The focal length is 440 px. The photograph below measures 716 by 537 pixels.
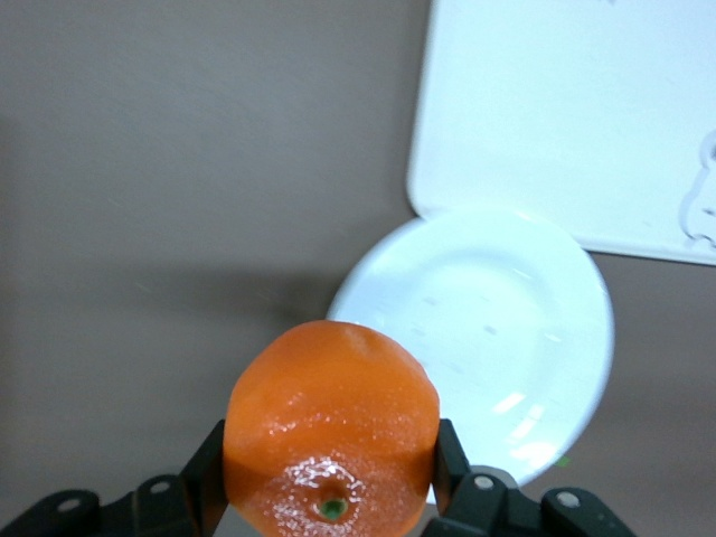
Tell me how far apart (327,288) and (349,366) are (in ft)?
0.57

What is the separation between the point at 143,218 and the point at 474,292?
236mm

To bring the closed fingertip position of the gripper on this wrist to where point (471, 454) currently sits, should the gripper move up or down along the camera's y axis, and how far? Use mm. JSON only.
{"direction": "down", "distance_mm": 82}

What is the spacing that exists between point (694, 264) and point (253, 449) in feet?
1.37

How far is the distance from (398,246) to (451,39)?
14.6 cm

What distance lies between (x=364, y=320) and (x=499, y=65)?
0.665 feet

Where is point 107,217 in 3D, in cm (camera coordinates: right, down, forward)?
(-15.6, -3.4, 26.4)

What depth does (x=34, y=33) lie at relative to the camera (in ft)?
0.79

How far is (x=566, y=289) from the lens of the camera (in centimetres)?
32.9

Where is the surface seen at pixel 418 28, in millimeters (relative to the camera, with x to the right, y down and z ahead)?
(39, -164, 289)

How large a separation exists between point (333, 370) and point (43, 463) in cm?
26.7

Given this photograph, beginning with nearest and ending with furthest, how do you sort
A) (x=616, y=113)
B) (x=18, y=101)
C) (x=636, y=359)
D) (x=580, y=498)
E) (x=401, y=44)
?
(x=580, y=498) → (x=18, y=101) → (x=401, y=44) → (x=616, y=113) → (x=636, y=359)

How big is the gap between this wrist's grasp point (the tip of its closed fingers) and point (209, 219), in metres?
0.17

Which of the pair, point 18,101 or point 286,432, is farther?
point 18,101

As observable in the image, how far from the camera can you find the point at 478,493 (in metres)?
0.11

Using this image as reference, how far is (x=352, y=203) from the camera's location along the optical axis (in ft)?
0.98

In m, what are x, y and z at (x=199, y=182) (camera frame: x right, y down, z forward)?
(-0.102, -0.057, 0.274)

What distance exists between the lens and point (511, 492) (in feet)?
0.37

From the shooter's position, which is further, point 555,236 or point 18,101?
point 555,236

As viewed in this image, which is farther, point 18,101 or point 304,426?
point 18,101

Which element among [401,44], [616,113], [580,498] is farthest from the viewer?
[616,113]

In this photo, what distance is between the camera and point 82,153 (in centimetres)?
25.5

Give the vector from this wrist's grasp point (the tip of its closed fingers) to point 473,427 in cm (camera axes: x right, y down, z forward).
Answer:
(10.1, 6.2, 18.4)

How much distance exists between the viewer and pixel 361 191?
11.79 inches

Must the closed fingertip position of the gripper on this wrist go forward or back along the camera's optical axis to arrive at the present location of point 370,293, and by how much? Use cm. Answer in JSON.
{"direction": "forward", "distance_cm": 12.9}

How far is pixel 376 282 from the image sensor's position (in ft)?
0.95

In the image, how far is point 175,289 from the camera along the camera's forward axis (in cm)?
28.1
